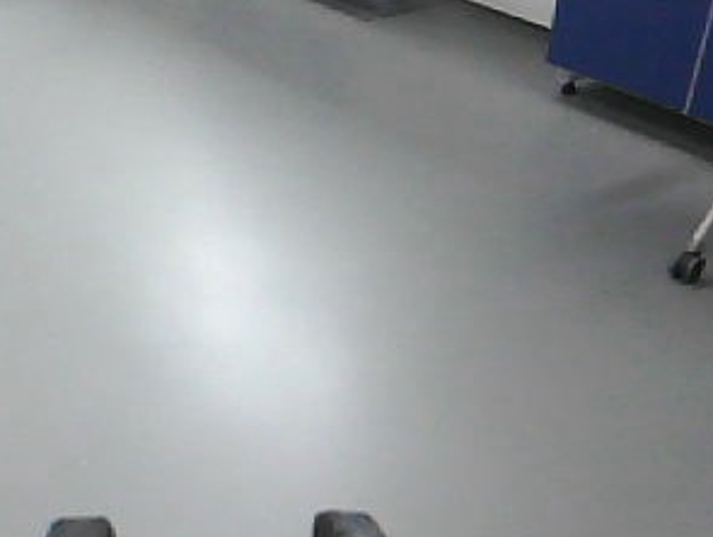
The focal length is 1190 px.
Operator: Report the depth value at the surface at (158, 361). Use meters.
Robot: 1.91 m.
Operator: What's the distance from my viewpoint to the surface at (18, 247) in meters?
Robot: 2.19 m.
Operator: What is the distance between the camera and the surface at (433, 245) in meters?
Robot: 2.33 m.
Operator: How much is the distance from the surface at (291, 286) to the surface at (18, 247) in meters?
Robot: 0.52 m.
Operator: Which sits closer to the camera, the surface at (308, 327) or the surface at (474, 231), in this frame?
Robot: The surface at (308, 327).
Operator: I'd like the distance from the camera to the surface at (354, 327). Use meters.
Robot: 2.04 m.
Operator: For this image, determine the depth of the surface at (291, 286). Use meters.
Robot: 2.15 m.
